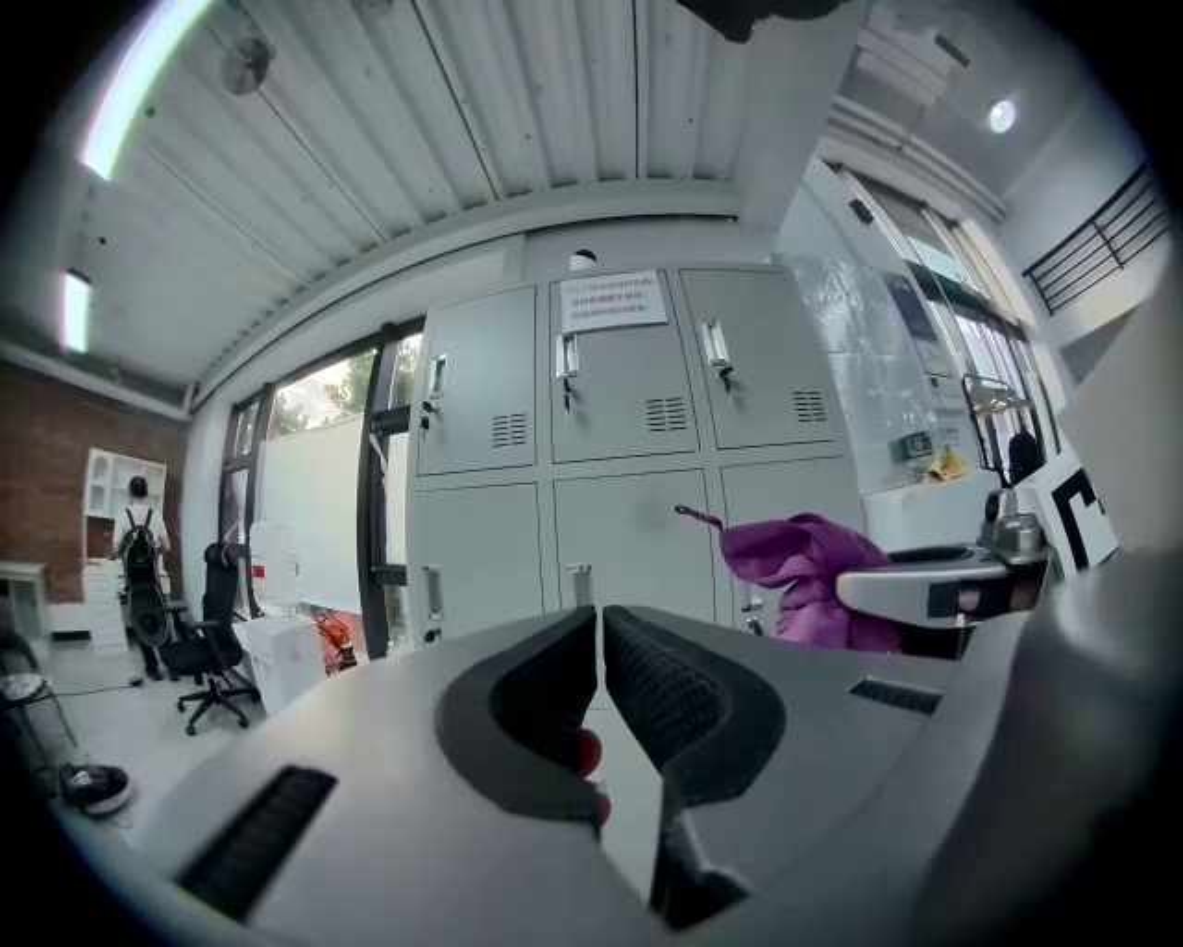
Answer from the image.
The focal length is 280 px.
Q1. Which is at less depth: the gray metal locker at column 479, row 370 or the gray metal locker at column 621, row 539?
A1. The gray metal locker at column 621, row 539

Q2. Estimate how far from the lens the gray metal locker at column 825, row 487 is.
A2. 42.7 centimetres

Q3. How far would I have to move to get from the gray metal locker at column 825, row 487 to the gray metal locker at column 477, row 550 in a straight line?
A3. 64.7 centimetres

